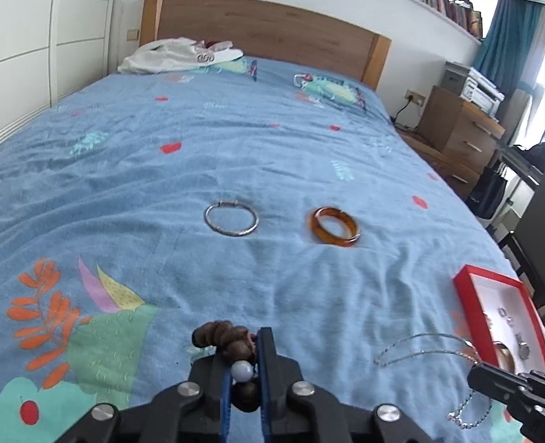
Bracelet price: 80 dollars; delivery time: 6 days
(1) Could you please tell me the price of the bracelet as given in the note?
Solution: 80 dollars.
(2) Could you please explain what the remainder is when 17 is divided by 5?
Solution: The remainder is 2, because 5 goes into 17 three times to make 15, leaving 2.
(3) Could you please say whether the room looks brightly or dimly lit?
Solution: Brightly lit.
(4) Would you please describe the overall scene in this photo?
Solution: The photo shows a bedroom with a bed covered in a blue patterned spread, on which a few pieces of jewellery are lying. Dark gripper parts reach in from the bottom, and a red-edged box with more jewellery sits at the right. A wooden cabinet and a teal curtain can be seen in the background.
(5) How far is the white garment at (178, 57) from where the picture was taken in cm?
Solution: 115.5 cm.
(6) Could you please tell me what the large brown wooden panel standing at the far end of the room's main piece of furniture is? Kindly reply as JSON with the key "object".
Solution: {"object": "headboard"}
